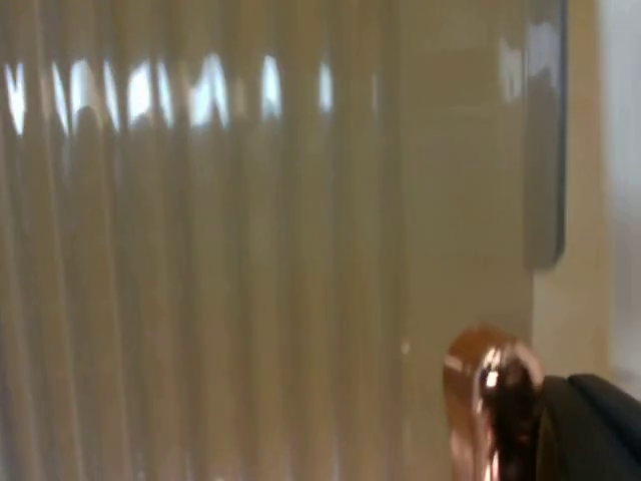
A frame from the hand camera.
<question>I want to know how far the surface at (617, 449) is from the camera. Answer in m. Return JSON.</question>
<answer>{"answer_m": 0.090}</answer>
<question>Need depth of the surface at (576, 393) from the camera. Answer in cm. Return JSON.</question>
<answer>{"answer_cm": 10.8}</answer>
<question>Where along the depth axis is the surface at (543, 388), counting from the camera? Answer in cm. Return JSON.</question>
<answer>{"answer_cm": 11.1}</answer>
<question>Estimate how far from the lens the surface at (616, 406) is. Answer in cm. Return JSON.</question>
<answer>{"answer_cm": 10.3}</answer>
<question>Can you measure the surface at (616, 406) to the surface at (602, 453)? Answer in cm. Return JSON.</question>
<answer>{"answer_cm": 1.8}</answer>
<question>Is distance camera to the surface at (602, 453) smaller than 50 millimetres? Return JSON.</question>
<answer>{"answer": false}</answer>
